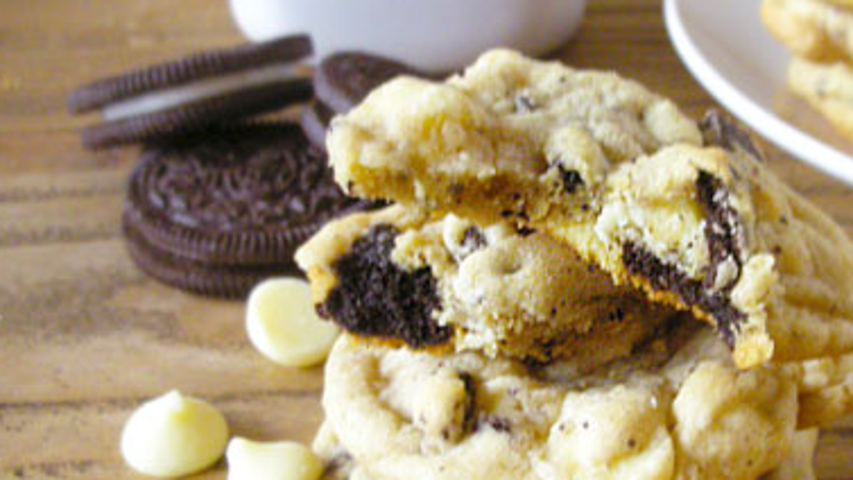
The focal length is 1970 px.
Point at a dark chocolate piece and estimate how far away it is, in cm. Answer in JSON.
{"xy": [383, 295], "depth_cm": 25.2}
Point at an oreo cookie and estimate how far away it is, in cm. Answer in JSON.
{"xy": [193, 91], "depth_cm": 32.8}
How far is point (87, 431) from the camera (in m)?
0.283
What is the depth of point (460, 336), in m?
0.251
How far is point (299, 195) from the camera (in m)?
0.319
